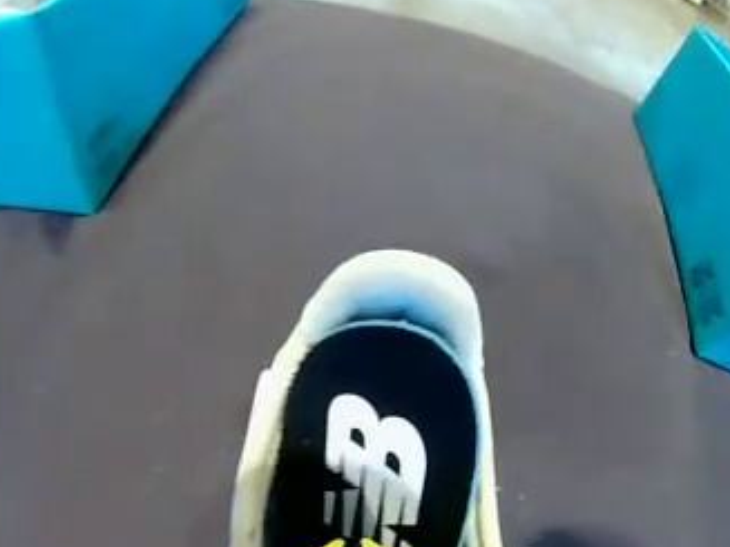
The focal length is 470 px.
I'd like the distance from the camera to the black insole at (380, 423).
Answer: ~12.1 cm.
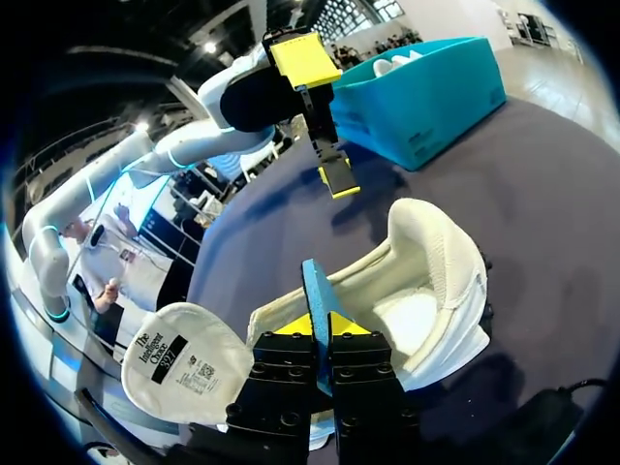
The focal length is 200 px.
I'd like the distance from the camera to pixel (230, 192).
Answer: ~461.6 cm.
